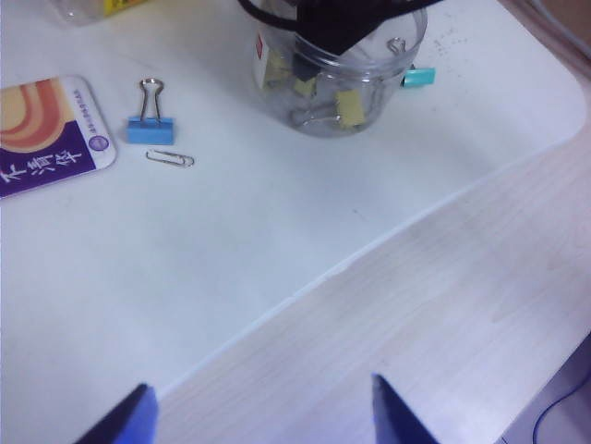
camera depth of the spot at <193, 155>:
26 centimeters
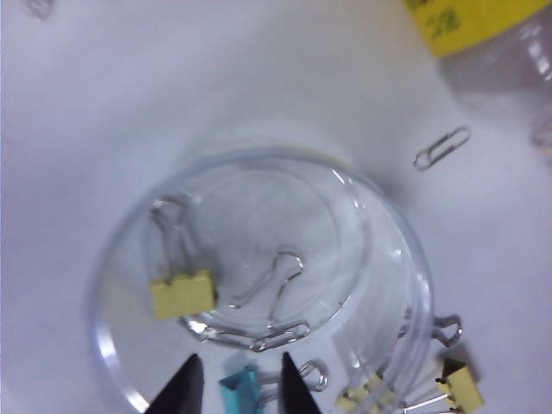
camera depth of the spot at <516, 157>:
18 centimeters
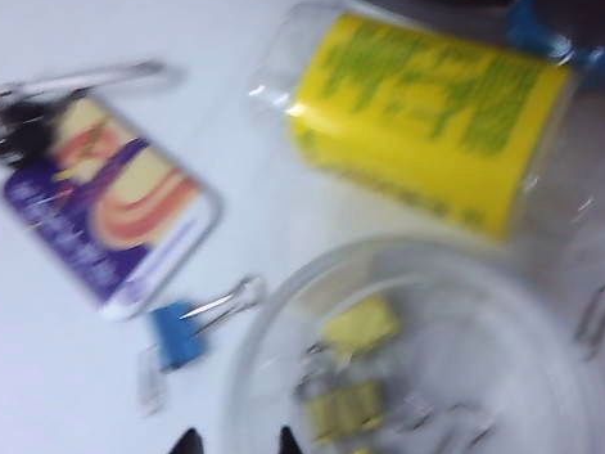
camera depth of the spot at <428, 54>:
20 centimeters
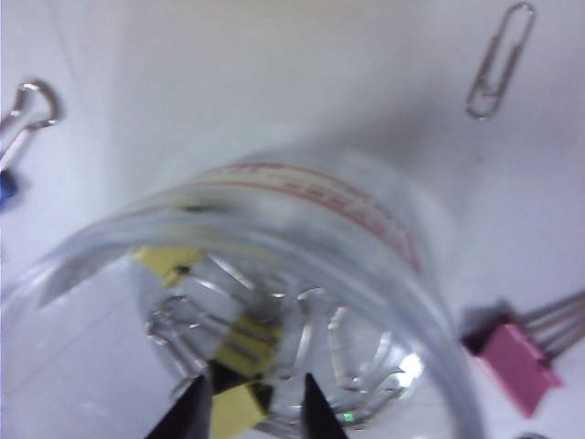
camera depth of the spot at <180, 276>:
13 centimeters
